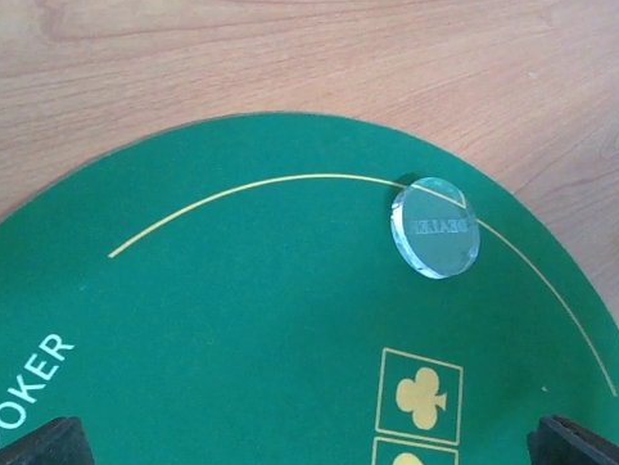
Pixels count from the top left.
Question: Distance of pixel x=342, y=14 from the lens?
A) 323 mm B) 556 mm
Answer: A

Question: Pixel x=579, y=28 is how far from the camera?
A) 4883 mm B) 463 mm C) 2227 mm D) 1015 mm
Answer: B

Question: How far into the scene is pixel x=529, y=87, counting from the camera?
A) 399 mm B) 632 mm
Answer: A

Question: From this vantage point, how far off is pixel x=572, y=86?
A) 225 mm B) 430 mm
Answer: B

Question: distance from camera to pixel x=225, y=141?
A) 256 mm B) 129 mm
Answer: A

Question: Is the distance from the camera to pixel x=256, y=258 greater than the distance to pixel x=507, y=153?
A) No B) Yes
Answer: A

